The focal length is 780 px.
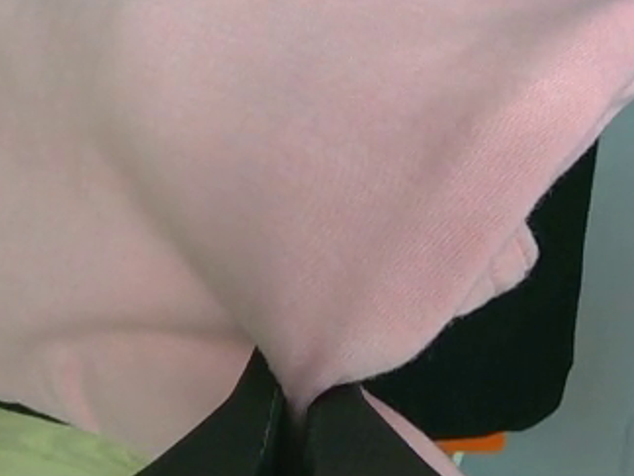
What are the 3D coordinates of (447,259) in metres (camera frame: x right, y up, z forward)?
(0.020, -0.003, 0.117)

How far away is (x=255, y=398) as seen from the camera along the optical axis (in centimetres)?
10.9

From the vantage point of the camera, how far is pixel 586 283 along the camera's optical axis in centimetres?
45.9

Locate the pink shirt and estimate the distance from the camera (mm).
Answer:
(255, 147), 143 mm

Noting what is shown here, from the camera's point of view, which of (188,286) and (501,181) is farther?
(188,286)

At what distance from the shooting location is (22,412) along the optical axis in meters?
0.341

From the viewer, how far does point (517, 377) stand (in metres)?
0.398

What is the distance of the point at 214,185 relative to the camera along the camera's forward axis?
14.7 centimetres

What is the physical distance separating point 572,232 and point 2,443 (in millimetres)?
303

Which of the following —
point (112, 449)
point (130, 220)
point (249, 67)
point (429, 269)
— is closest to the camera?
point (429, 269)

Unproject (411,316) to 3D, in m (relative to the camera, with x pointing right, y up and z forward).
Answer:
(0.014, -0.012, 0.117)

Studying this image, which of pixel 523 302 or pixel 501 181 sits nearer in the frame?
pixel 501 181

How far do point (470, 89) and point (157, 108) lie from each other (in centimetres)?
6.9

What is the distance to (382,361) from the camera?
4.58 inches

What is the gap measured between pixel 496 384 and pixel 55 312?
0.860 feet

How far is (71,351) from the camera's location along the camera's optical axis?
0.191 metres

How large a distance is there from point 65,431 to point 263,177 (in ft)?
0.904

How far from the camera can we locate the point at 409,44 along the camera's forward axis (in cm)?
13.8
